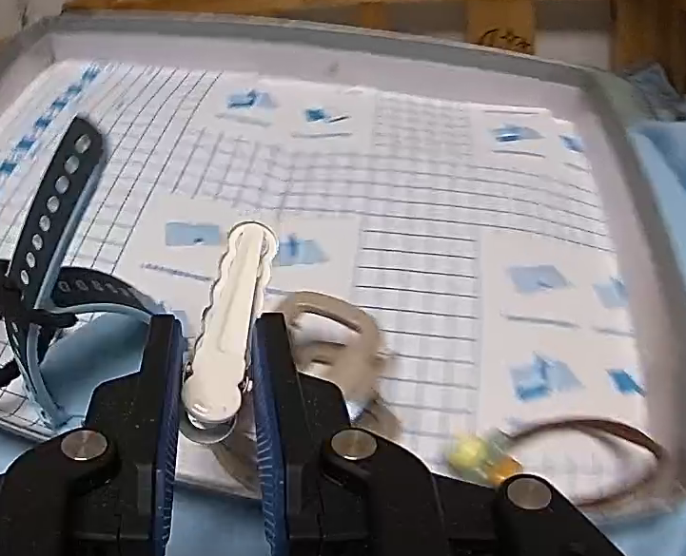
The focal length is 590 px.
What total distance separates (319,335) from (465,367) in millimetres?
56

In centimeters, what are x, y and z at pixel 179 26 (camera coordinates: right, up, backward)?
(-9.4, 14.9, -31.3)

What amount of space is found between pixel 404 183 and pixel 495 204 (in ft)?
0.142

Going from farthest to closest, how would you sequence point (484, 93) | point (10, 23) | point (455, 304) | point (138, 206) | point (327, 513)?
1. point (10, 23)
2. point (484, 93)
3. point (138, 206)
4. point (455, 304)
5. point (327, 513)

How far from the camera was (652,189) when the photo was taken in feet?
0.781

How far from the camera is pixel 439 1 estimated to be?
90.8 centimetres

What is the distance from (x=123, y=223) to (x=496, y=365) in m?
0.162

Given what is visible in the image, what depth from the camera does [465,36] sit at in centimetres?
93.6

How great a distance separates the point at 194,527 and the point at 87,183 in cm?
11.1

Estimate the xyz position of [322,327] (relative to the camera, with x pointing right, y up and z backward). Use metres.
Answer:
(-0.007, -0.016, -0.191)

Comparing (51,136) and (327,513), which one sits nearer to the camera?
(327,513)

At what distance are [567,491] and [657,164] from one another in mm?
211

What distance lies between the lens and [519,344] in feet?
0.699

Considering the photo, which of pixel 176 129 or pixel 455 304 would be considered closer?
pixel 455 304

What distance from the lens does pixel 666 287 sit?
8.40 inches

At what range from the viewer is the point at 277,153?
277 mm

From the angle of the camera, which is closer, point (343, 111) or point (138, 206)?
point (138, 206)

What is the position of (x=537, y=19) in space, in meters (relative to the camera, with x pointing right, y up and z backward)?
(0.358, 0.425, -0.911)

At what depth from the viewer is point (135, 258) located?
0.226m

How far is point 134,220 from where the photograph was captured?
240mm

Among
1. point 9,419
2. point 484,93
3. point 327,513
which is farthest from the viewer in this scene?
point 484,93

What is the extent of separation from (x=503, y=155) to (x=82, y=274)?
21.2 centimetres

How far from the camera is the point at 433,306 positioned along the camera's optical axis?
0.223 meters
